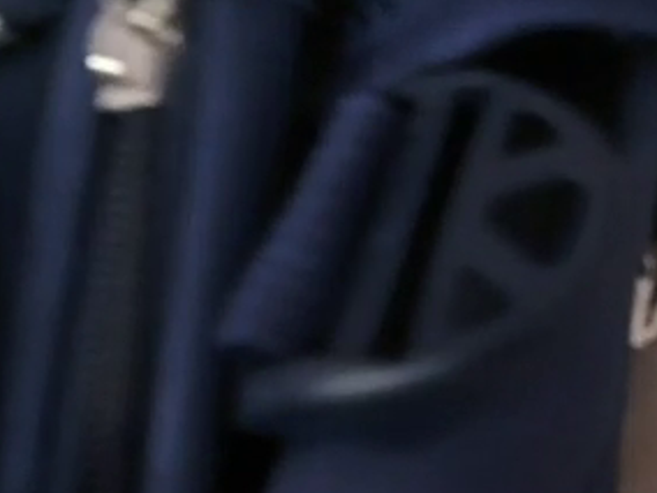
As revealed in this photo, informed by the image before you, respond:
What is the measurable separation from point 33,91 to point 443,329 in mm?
69

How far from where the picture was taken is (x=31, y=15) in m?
0.138

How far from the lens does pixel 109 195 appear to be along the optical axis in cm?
11.6

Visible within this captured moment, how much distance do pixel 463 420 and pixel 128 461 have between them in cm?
3.5

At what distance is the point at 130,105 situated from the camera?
0.117 meters

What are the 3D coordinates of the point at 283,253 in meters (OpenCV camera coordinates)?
(-0.004, 0.001, 0.100)

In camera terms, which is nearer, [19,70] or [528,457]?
[528,457]

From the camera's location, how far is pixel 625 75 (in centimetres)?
10.0

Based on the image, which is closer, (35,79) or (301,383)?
(301,383)

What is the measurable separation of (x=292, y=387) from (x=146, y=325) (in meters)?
0.023

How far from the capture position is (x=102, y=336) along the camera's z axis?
114mm

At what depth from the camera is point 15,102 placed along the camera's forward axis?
0.140 m

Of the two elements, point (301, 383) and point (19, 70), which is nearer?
point (301, 383)

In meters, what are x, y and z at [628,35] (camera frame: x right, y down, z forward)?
(0.025, -0.018, 0.098)

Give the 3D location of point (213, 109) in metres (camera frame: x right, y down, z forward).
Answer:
(-0.011, -0.013, 0.112)

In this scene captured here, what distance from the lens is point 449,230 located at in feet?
0.307

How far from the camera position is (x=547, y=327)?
9.1 cm

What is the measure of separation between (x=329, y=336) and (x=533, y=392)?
0.057 feet

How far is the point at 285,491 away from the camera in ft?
0.329

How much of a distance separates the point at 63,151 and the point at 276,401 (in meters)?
0.040

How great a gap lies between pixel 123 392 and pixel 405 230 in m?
0.034
